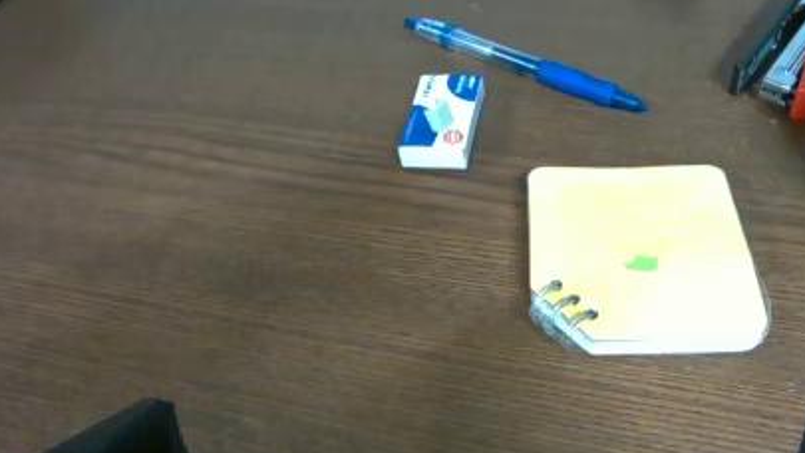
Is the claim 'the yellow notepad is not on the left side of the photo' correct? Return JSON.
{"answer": "yes"}
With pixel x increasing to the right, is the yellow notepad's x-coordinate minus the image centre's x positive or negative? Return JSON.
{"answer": "positive"}
